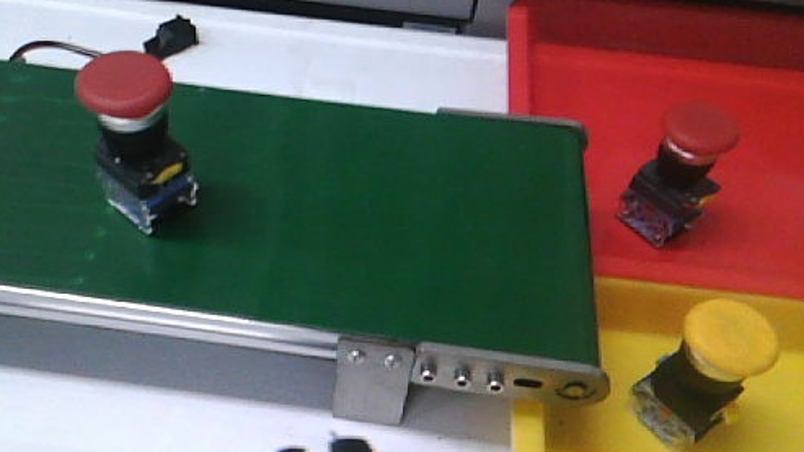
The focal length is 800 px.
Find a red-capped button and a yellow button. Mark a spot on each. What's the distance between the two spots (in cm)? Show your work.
Red-capped button: at (126, 84), depth ≈ 32.0 cm
Yellow button: at (731, 341), depth ≈ 33.3 cm
Offset across the image ≈ 26.7 cm
Depth offset = 33.3 - 32.0 = 1.3 cm
Total distance = √(offset across the image² + depth offset²) = √(26.7² + 1.3²) = 26.7 cm
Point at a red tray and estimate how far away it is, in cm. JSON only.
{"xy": [604, 61], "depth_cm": 56.3}
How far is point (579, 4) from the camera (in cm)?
55.0
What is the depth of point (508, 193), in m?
0.389
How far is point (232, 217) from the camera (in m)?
0.376
